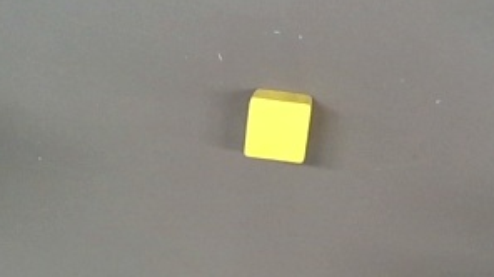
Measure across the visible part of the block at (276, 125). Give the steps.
Physical size: about 5.3 cm
Endpoints: (246, 122), (311, 130)
Size in pixels = sqrt((311 - 246)^2 + (130 - 122)^2) = 65 px
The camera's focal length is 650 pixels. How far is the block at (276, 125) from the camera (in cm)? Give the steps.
Distance from the camera = focal length * physical size / size in pixels = 650 * 5.3 / 65 = 53.0 cm
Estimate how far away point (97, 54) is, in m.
0.571
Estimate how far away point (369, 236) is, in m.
0.590
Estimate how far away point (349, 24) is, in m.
0.553
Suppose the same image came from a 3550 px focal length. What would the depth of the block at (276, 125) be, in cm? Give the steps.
Distance from the camera = focal length * physical size / size in pixels = 3550 * 5.3 / 65 = 289.5 cm
